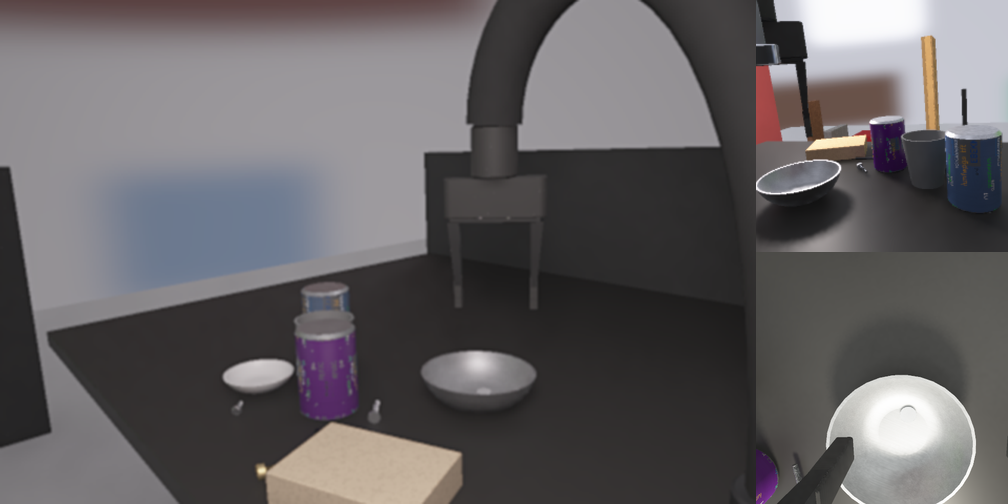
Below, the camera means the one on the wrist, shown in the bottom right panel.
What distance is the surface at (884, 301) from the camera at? I'd say 211 mm.
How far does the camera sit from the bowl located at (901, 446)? It's roughly 228 mm from the lens.
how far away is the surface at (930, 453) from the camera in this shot Depth: 222 mm.
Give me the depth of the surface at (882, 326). About 215 mm.
